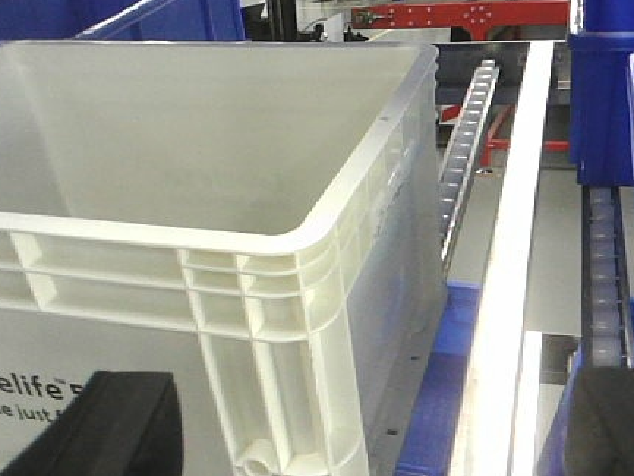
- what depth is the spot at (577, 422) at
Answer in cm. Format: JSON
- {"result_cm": 10.6}
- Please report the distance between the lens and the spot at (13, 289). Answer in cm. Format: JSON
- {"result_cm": 37.2}
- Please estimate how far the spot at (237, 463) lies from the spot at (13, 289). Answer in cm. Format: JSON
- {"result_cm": 14.1}
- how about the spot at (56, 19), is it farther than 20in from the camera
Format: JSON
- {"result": true}
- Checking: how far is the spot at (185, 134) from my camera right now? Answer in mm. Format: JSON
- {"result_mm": 643}
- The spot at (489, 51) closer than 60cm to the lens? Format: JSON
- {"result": false}
